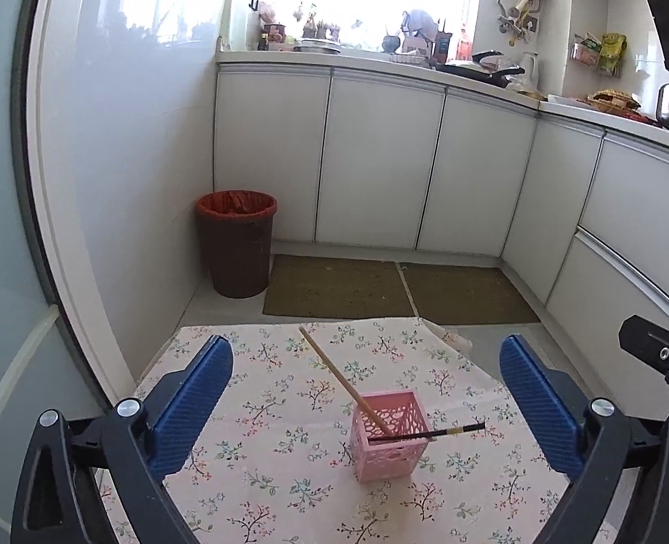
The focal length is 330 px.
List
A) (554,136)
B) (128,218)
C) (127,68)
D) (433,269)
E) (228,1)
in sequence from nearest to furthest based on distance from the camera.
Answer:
(127,68)
(128,218)
(228,1)
(554,136)
(433,269)

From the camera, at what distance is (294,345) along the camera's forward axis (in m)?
0.541

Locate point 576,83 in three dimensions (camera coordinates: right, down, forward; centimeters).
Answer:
(114.8, -90.0, 107.5)

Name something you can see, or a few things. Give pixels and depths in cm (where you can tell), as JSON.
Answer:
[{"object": "gold band", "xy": [454, 430]}, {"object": "floral-print tablecloth", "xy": [283, 476], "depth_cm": 34.6}, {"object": "pink perforated square plastic holder", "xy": [391, 439]}, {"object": "red liner", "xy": [237, 204], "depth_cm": 110.4}]

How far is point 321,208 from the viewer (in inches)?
47.50

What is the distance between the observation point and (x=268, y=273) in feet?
3.729

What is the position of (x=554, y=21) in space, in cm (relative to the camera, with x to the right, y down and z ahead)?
(109.3, -127.2, 103.1)

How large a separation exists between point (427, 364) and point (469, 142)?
2.924ft

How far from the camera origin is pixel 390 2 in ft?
4.209

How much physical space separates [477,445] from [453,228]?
1.005 m

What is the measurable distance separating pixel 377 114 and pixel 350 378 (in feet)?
2.896

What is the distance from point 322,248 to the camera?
131.0cm

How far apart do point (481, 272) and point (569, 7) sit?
4.734 feet

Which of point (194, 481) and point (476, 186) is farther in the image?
point (476, 186)

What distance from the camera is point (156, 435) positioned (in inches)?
2.72

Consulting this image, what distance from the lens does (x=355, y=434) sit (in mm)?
351

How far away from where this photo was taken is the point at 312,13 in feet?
4.181

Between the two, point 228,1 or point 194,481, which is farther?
point 228,1
